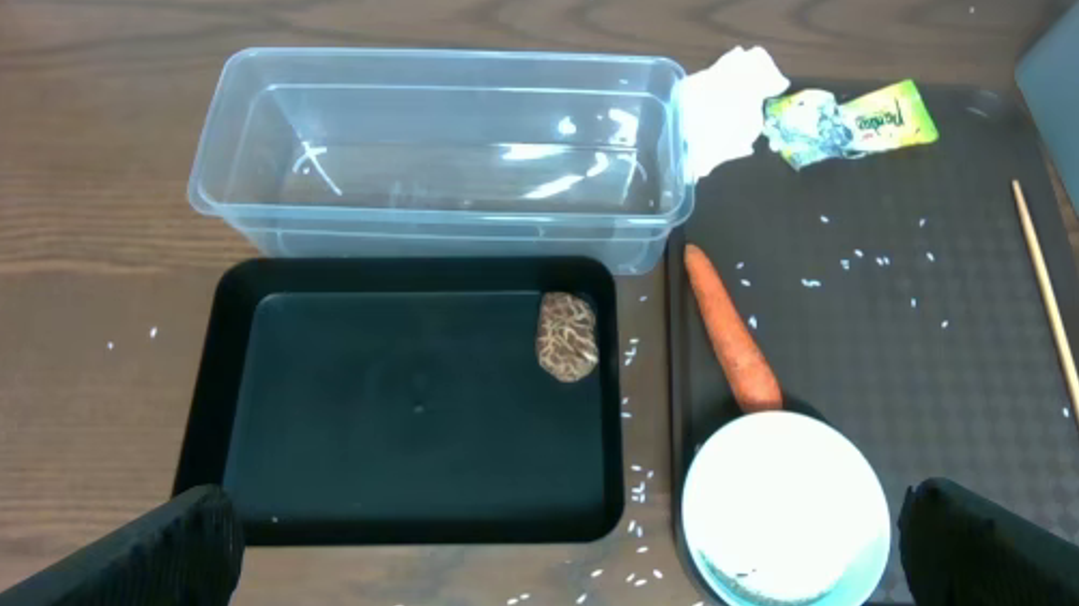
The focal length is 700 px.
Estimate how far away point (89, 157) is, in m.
0.565
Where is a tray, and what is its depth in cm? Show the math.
Pixel: (387, 430)
Edge pixels: (193, 403), (617, 399)
Size in the image = √((617 − 193)² + (403 − 399)²) = 424 px
True size ≈ 27.6 cm
Depth = focal length × true size / size in the image = 700 × 27.6 / 424 = 45.6 cm
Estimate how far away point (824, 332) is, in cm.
49.9
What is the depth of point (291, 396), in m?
0.477
